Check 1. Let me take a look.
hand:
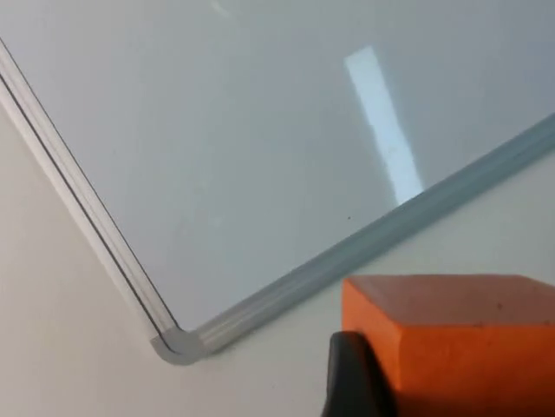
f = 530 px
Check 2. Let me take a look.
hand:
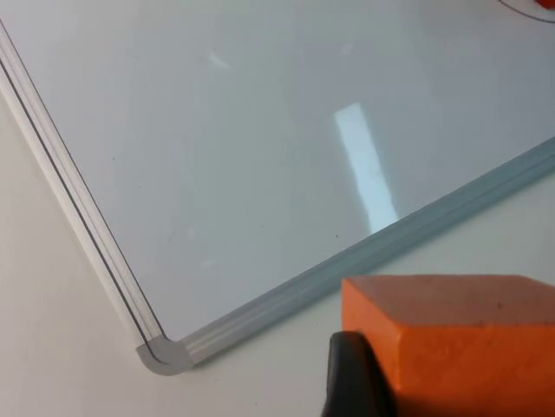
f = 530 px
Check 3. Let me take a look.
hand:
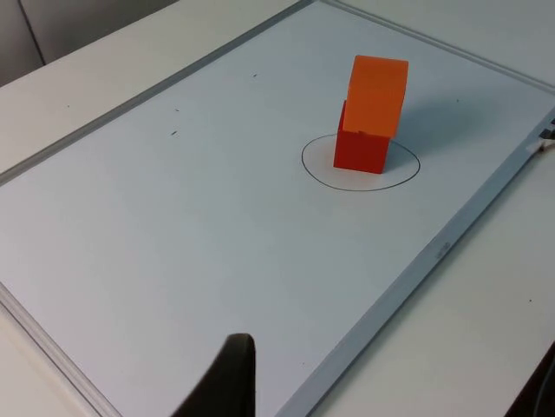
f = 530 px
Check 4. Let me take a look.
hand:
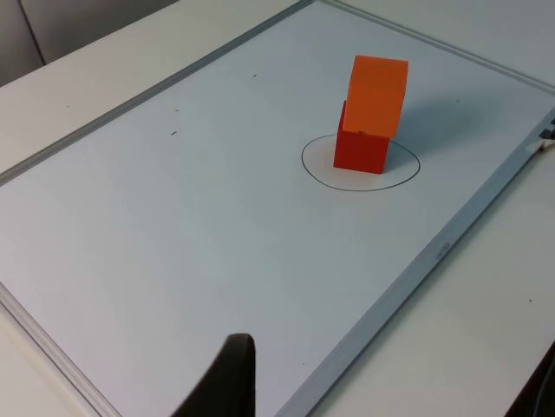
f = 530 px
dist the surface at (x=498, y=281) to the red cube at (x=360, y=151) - 17.0 cm.
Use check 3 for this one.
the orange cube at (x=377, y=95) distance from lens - 46.7 cm.
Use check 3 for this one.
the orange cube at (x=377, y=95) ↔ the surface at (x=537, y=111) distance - 24.2 cm.
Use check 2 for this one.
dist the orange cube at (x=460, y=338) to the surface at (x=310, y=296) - 23.4 cm.
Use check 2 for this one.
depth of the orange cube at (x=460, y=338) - 9.2 cm.
